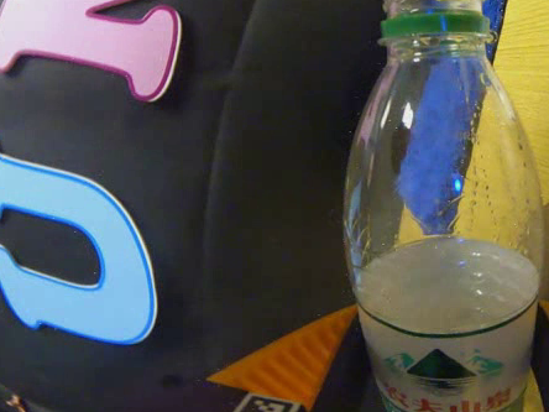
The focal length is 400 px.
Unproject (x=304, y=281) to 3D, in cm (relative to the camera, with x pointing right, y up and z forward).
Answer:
(3.5, -11.6, 54.7)

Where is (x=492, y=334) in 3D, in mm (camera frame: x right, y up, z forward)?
(54, -43, 93)

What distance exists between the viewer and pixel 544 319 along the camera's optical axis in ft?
0.358

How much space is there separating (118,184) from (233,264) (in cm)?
18.4

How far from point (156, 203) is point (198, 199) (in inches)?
2.24

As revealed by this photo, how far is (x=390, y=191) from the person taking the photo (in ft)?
0.313

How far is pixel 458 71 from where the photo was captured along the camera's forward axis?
8.3cm

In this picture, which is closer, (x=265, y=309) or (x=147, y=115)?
(x=147, y=115)

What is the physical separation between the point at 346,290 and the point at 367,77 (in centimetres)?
33.0

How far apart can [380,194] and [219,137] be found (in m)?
0.391

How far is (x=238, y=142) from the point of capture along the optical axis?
0.471 meters

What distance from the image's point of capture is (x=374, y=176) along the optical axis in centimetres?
9.8

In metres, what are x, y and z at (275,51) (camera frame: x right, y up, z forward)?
(-0.009, 0.196, 0.435)

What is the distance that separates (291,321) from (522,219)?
1.694 feet

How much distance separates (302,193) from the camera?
50.0cm

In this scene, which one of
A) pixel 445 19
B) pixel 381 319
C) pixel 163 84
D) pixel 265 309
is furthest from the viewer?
pixel 265 309

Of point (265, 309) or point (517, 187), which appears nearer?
point (517, 187)

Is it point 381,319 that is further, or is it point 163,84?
point 163,84

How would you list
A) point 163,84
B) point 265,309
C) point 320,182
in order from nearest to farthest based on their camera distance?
point 163,84 < point 320,182 < point 265,309

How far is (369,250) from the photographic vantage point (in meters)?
0.105

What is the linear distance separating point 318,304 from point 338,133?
276 millimetres

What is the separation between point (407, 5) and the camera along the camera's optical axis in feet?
0.285

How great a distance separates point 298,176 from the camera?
1.614 ft
